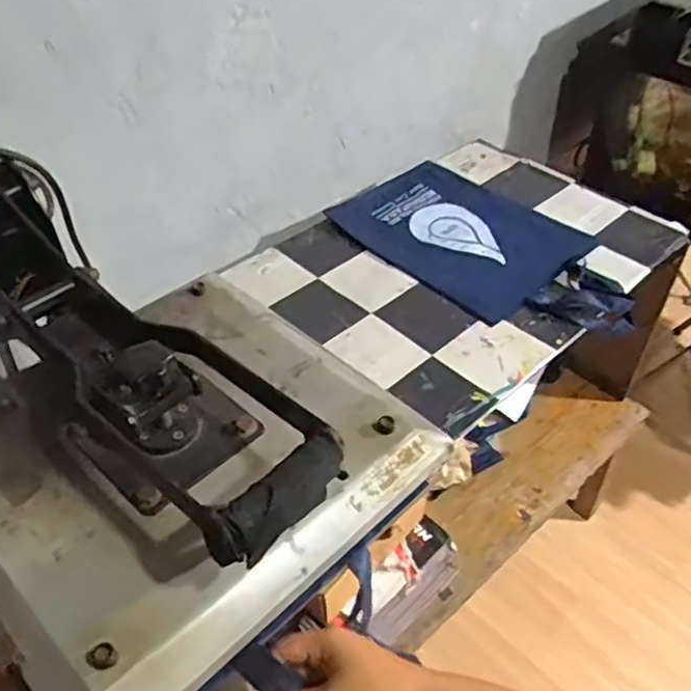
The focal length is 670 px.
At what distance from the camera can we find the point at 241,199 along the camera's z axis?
1209 millimetres

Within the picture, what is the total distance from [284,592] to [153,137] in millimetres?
763

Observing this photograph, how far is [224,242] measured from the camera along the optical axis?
122.3 centimetres

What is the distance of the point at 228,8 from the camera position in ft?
3.362

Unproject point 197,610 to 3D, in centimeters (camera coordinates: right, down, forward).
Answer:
(-11.1, 20.0, 50.7)

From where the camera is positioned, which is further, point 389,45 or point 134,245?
point 389,45

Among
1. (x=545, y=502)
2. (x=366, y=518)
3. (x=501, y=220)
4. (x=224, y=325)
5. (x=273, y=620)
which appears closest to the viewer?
(x=273, y=620)

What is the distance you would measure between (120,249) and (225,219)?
0.678 feet

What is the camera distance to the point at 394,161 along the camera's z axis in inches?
64.76

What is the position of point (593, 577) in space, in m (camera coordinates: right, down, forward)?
(0.605, 0.565, 1.601)

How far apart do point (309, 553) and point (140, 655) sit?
0.143m

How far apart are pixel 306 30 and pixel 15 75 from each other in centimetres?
76.8

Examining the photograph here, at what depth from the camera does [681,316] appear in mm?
2183

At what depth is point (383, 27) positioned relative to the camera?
1.500 m

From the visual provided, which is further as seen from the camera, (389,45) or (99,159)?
(389,45)

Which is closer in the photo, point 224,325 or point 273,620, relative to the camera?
point 273,620

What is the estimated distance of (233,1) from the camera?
1.021 m

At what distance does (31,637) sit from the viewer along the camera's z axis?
0.498 metres

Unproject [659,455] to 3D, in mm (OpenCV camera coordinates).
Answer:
(892, 314, 1867)

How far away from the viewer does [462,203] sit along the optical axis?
4.188ft

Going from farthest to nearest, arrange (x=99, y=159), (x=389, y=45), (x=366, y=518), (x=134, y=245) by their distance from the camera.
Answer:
1. (x=389, y=45)
2. (x=134, y=245)
3. (x=99, y=159)
4. (x=366, y=518)

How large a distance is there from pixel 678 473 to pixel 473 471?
0.859 m

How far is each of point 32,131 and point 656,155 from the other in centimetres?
145.0
